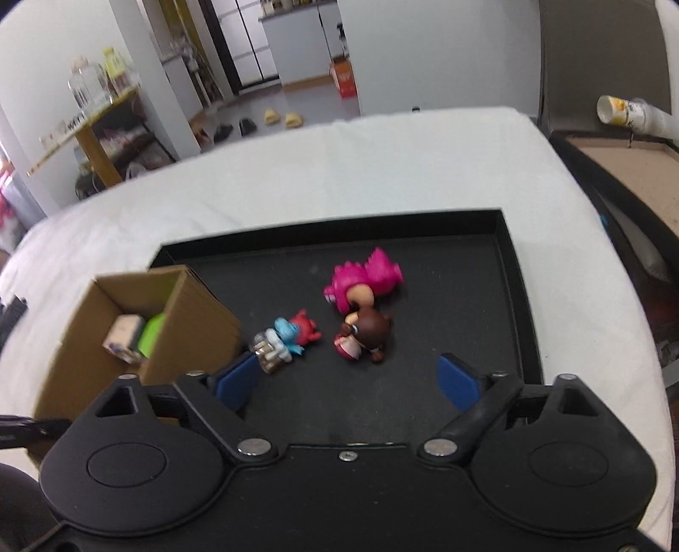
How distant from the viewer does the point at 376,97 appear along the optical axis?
4.549 ft

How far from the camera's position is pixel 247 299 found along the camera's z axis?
0.313 metres

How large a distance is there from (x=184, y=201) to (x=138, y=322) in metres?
0.327

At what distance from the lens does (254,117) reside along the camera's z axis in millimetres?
2088

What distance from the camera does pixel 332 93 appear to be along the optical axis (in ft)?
6.781

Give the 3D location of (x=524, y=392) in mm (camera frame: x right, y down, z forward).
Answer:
(52, 33, 79)

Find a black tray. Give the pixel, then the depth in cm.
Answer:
(515, 297), 23.4 cm

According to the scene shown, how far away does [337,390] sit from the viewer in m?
0.233

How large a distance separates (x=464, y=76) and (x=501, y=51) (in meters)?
0.231

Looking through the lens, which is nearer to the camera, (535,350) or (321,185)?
(535,350)

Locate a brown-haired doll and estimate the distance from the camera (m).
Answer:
[365,335], 0.227 m

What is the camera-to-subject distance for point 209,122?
2.325 meters

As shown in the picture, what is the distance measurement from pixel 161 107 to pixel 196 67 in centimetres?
144.3

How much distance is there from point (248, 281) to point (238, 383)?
239 mm

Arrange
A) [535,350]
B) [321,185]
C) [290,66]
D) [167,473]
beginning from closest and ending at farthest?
[167,473]
[535,350]
[321,185]
[290,66]

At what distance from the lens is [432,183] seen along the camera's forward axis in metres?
0.377

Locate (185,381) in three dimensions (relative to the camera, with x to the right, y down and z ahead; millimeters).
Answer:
(-49, 30, 82)

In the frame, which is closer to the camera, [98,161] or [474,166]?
[474,166]

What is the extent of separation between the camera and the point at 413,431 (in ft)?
0.658
